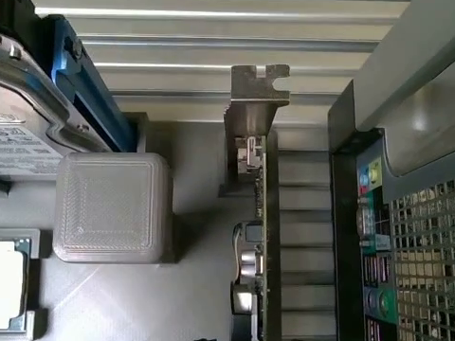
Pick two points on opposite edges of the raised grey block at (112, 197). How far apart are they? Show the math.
Actual size ≈ 2.8 cm
Opposite edges: (112, 152), (112, 262)
Size in pixels = 262 − 152 = 110 px
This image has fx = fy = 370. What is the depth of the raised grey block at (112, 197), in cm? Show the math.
Distance = focal length × actual size ÷ size in pixels = 370 × 2.8 ÷ 110 = 9.4 cm
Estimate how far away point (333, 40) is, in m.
0.259
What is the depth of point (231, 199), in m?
0.237
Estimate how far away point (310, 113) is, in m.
0.251
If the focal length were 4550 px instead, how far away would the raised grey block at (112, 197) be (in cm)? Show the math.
Distance = focal length × actual size ÷ size in pixels = 4550 × 2.8 ÷ 110 = 115.8 cm
